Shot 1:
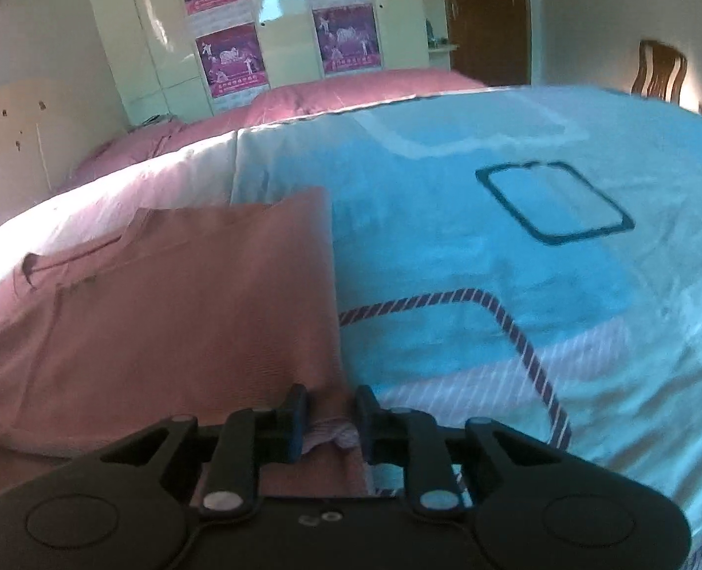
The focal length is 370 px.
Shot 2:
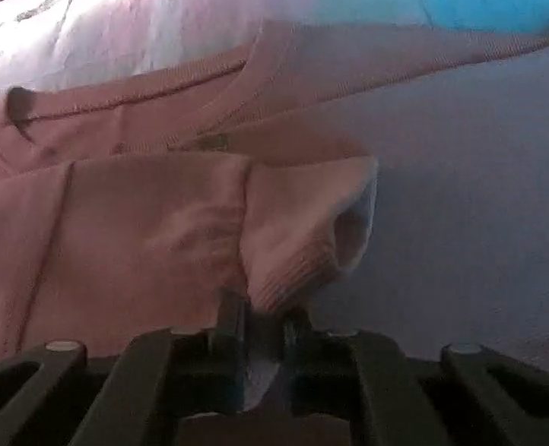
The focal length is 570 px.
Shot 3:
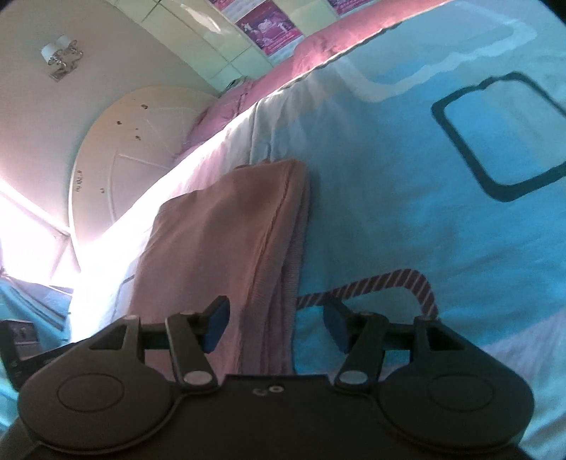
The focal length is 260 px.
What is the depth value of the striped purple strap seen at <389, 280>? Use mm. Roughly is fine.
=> 135
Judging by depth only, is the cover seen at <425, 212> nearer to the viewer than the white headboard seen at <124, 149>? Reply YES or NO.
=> YES
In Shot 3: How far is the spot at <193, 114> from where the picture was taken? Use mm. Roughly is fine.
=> 1817
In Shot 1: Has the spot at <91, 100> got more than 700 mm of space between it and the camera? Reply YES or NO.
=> YES
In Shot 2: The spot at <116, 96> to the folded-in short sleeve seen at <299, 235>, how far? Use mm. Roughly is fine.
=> 207
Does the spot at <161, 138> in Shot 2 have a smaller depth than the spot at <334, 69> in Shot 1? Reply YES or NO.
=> YES
